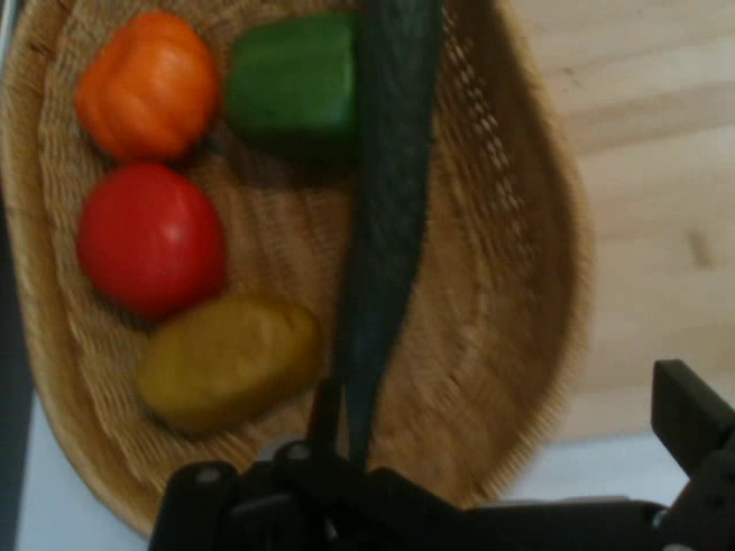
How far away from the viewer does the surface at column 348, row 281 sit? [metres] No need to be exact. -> Around 0.33 metres.
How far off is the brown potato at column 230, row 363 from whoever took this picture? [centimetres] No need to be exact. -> Around 33 centimetres.
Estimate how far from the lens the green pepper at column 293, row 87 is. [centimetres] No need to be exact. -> Around 33 centimetres.
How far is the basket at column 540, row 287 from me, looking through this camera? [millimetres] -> Around 326 millimetres.
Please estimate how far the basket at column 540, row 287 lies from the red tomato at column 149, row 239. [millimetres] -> Around 185 millimetres.
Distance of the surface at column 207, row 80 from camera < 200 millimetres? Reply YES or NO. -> NO.
